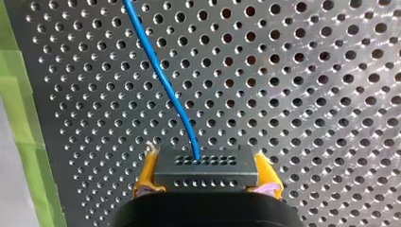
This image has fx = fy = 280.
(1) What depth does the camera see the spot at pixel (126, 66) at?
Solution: 0.281 m.
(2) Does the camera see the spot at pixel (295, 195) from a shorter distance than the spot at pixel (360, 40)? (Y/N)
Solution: N.
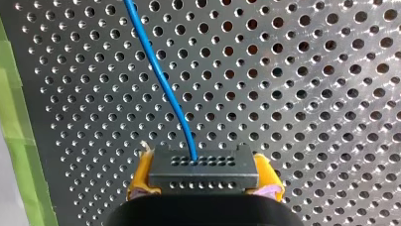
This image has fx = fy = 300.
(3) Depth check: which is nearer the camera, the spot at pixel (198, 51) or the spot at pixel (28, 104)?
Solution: The spot at pixel (198, 51).
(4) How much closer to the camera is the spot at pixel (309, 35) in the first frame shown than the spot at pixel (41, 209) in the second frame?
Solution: 0.138 m.
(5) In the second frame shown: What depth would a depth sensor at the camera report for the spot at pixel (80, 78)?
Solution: 0.293 m.
